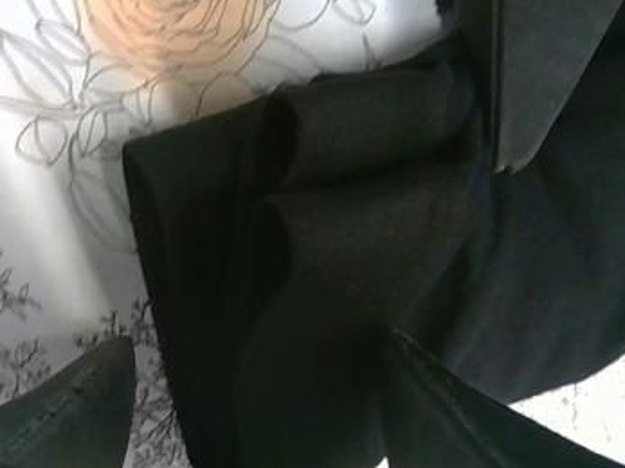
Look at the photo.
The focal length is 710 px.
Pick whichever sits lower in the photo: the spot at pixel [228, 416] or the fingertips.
In the photo, the spot at pixel [228, 416] appears lower than the fingertips.

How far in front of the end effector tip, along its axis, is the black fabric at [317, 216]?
Projected onto the approach axis, the distance from the fingertips to the black fabric at [317, 216] comes to 0.7 centimetres.

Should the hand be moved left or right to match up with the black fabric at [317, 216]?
To grasp the black fabric at [317, 216], the jaws have to slide right.

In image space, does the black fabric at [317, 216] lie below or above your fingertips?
The black fabric at [317, 216] appears above the fingertips in the 2D image.

